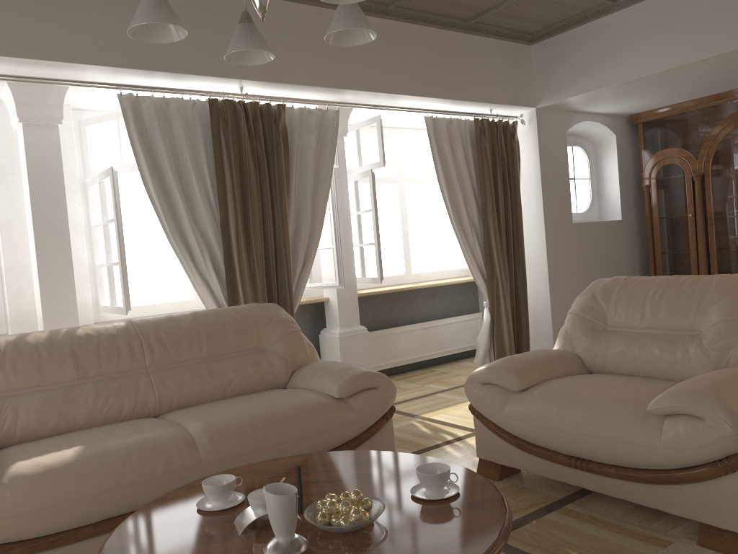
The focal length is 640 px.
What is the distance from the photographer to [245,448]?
272cm

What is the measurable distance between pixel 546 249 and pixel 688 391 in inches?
142

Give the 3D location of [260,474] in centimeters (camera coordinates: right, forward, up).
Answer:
(-38, 225, -69)

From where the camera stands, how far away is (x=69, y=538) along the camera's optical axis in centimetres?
234

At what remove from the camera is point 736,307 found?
2.68 meters

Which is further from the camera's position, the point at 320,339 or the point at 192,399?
the point at 320,339

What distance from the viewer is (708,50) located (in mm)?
4503

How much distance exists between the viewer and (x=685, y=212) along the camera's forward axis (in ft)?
20.3

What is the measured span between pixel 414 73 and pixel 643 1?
181cm

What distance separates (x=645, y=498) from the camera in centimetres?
244

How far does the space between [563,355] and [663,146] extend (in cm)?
404

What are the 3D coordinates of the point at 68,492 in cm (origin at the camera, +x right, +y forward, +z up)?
(-109, 232, -78)

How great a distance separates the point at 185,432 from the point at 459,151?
3.59 metres

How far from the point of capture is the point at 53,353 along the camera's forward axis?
2.91m

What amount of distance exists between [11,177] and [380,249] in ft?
8.61

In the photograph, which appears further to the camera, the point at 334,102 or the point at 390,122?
the point at 390,122

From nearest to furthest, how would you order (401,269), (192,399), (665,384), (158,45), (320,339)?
(665,384), (192,399), (158,45), (320,339), (401,269)

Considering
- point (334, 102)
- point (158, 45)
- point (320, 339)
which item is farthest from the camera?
point (320, 339)

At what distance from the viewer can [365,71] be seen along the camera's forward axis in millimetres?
4640

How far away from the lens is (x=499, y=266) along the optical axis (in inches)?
215

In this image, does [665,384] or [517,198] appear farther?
[517,198]

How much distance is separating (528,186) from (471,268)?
103 cm

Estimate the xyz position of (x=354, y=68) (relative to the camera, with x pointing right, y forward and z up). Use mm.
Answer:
(-106, 4585, 1497)
